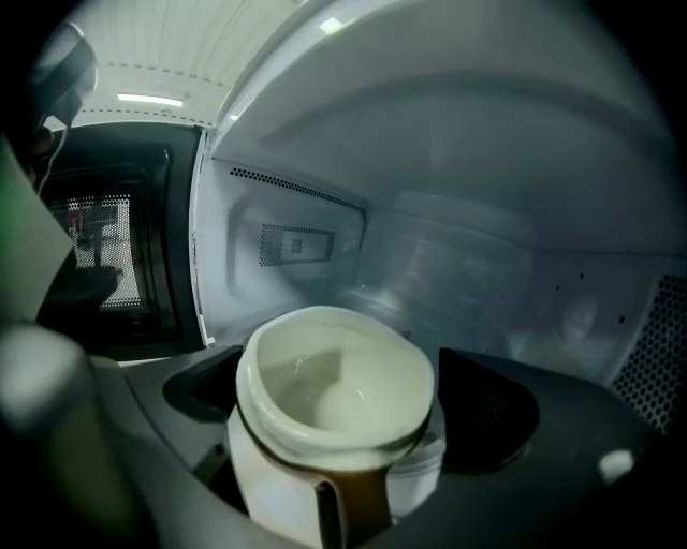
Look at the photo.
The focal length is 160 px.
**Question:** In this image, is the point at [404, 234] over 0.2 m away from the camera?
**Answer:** Yes.

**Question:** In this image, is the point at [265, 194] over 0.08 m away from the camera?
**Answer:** Yes.

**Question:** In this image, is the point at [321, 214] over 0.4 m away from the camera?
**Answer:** No.

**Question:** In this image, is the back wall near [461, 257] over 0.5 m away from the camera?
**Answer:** No.

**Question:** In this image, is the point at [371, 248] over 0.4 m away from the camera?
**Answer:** No.

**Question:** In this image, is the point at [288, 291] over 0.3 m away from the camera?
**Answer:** No.

